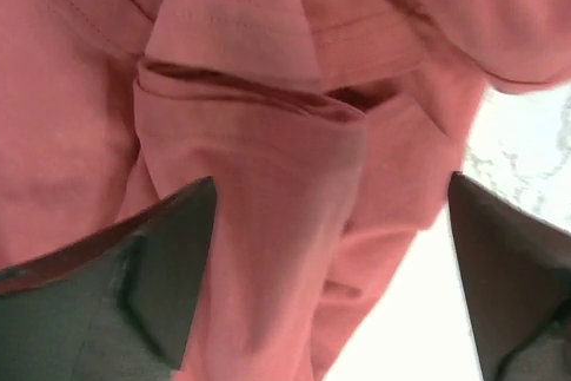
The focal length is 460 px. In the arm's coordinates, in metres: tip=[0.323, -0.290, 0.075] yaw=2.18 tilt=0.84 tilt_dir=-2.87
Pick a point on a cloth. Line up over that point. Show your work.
Cloth: pixel (285, 23)
Going straight down, the gripper lands at: (321, 182)
Offset right in the picture ~ -0.012 m
Offset up in the picture ~ 0.053 m
Picture right, in the arm's axes = (cos(yaw), sin(yaw)) = (cos(2.18), sin(2.18)) = (-0.572, 0.820)
Picture up, in the arm's axes = (-sin(yaw), cos(yaw)) = (-0.820, -0.572)
Move = offset right * picture right + offset up * picture up = -0.012 * (-0.572, 0.820) + 0.053 * (-0.820, -0.572) = (-0.037, -0.040) m
Goal = tip + move = (0.323, -0.290) + (-0.037, -0.040) = (0.286, -0.330) m
Distance to move = sqrt((-0.037)**2 + (-0.040)**2) = 0.054 m
Lined up before moving (within 0.02 m)? 0.054 >= 0.02, so no
